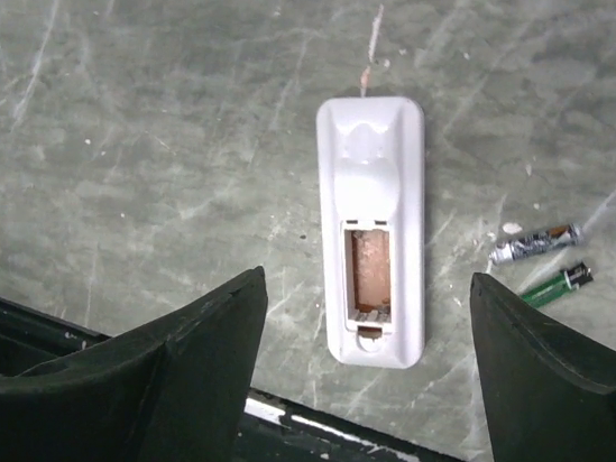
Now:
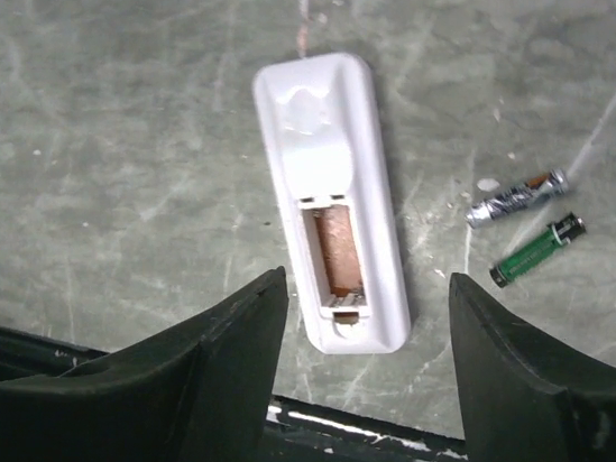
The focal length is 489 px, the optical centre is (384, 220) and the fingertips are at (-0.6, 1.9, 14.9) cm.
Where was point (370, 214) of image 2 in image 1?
[406, 241]
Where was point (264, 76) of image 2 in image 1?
[329, 107]
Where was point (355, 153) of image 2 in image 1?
[402, 185]
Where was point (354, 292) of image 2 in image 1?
[378, 309]
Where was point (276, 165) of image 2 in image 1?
[327, 186]
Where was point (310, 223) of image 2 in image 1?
[348, 242]
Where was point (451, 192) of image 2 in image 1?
[478, 230]
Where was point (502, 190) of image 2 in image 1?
[525, 235]
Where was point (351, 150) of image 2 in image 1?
[399, 183]
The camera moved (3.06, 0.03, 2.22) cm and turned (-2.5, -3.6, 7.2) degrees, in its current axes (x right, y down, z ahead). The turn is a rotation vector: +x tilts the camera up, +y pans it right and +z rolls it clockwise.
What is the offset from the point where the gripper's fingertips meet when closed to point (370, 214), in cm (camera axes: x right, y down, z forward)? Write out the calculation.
In image 1: (406, 241)
Lens distortion: small
Corrected for the turn = (406, 241) rotated by (2.5, 3.6, -7.2) degrees = (438, 215)
Parallax in x = 438 - 370 = 68 px
Pixels from centre = 438 - 384 = 54 px
Depth = (focal length * move right - pixels from centre * move ahead) / parallax = (489 * 3.06 - 54 * 2.22) / 68 = (1496.34 - 119.88) / 68 = 1376.46 / 68 = 20.2 cm
Right of the camera = (x - centre x) * depth / focal length = (370 - 384) * 20.2 / 489 = -0.6 cm
Down from the camera = (y - centre y) * depth / focal length = (214 - 220) * 20.2 / 489 = -0.2 cm
From the fingertips = (right, down, depth) - fingertips = (-0.6, -0.2, 20.2) - (-0.6, 1.9, 14.9) = (0.0, -2.1, 5.3) cm
If I closed now, would that point be between the fingertips? no
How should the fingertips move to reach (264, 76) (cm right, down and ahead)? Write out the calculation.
In image 1: (329, 107)
Lens distortion: small
Corrected for the turn = (329, 107) rotated by (2.5, 3.6, -7.2) degrees = (344, 91)
Parallax in x = 344 - 264 = 80 px
Pixels from centre = 344 - 384 = -40 px
Depth = (focal length * move right - pixels from centre * move ahead) / parallax = (489 * 3.06 - (-40) * 2.22) / 80 = (1496.34 - (-88.8)) / 80 = 1585.14 / 80 = 19.8 cm
Right of the camera = (x - centre x) * depth / focal length = (264 - 384) * 19.8 / 489 = -4.9 cm
Down from the camera = (y - centre y) * depth / focal length = (76 - 220) * 19.8 / 489 = -5.8 cm
From the fingertips = (right, down, depth) - fingertips = (-4.9, -5.8, 19.8) - (-0.6, 1.9, 14.9) = (-4.3, -7.7, 4.9) cm
If I closed now, would that point be between the fingertips? no
